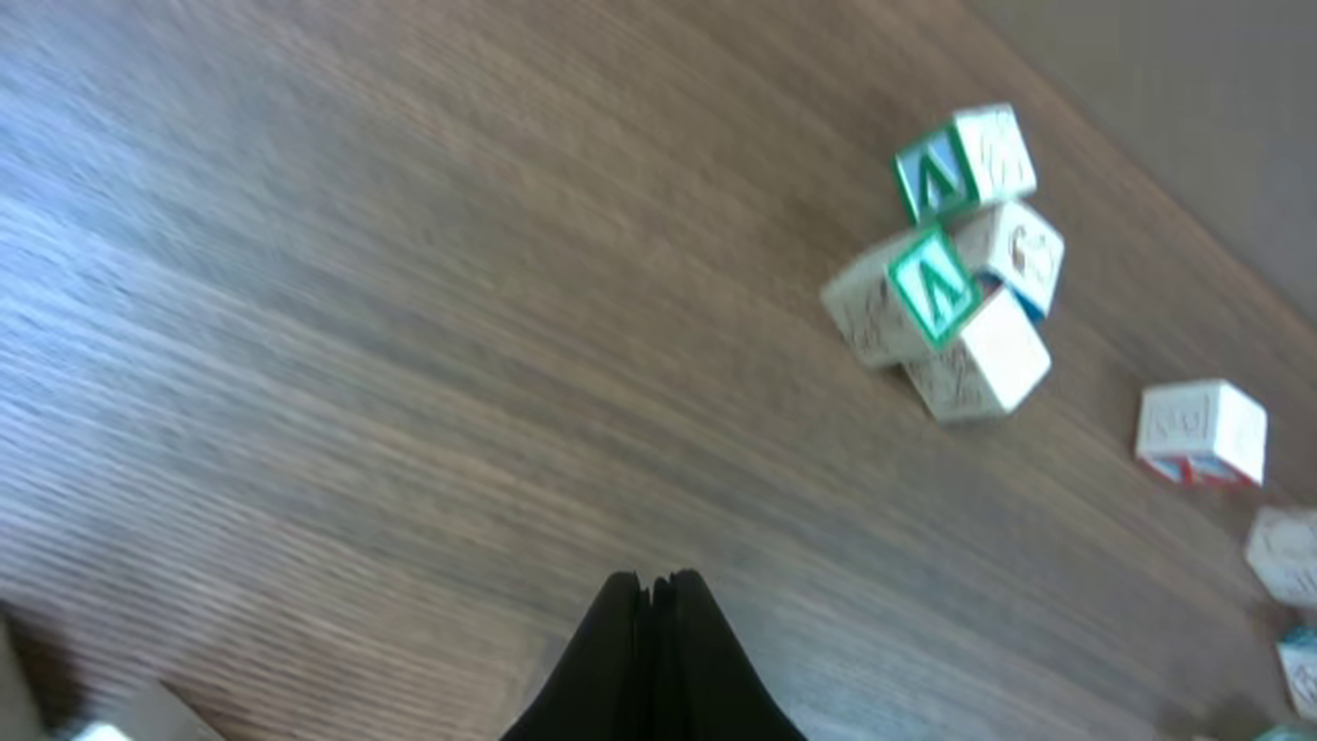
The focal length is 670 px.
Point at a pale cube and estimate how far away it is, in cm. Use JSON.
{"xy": [976, 379], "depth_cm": 19.9}
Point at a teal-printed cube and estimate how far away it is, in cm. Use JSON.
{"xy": [962, 167], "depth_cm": 21.1}
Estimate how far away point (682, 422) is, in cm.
18.6
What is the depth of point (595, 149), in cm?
18.8
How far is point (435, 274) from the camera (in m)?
0.165
